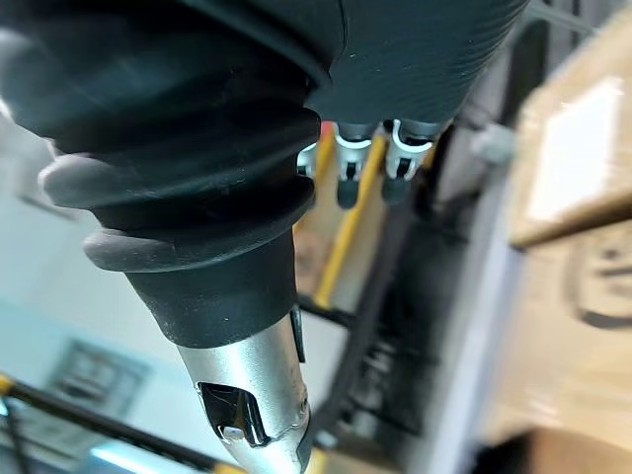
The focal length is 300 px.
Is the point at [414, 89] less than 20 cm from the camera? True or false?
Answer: True.
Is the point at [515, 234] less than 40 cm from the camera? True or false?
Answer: True.
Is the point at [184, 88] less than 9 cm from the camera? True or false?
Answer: True.
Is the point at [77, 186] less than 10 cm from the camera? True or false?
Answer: True.
